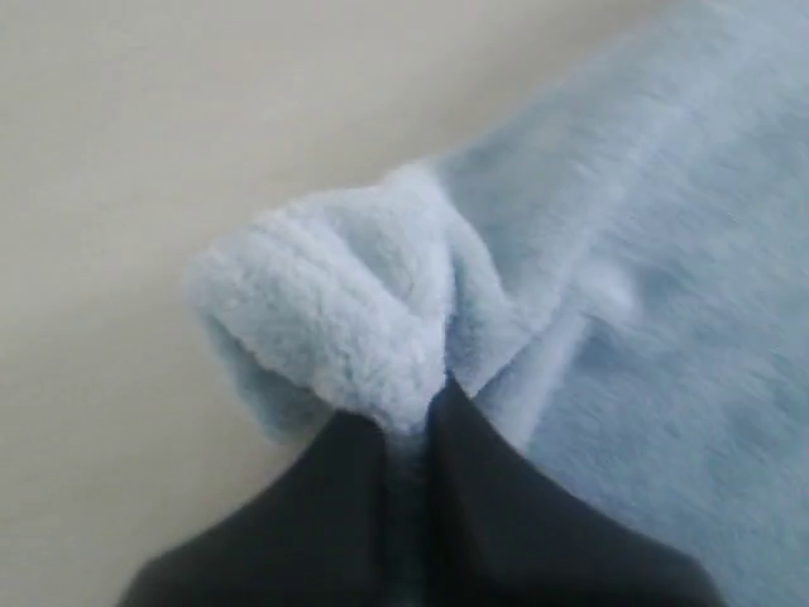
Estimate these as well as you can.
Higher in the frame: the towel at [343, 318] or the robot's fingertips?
The towel at [343, 318].

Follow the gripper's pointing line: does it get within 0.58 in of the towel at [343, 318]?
No.

